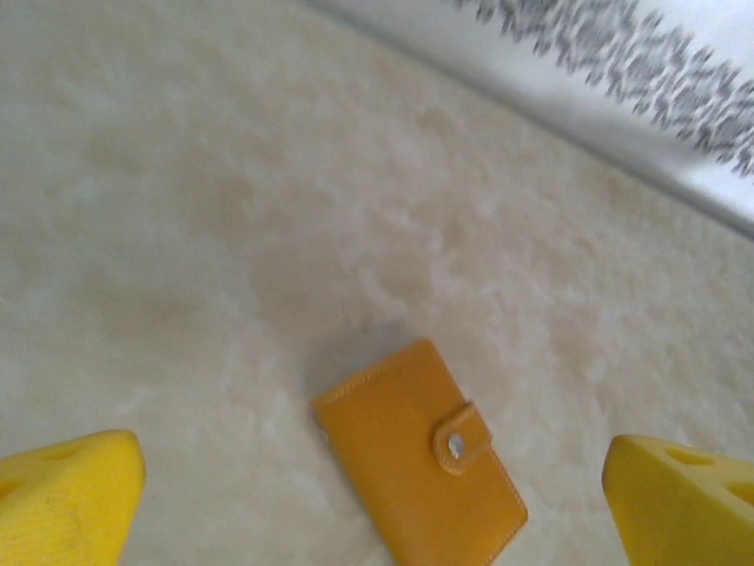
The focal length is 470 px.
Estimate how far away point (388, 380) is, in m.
0.221
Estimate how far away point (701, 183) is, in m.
0.495
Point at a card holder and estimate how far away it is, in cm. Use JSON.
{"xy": [416, 458], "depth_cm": 21.1}
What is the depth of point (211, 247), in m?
0.239
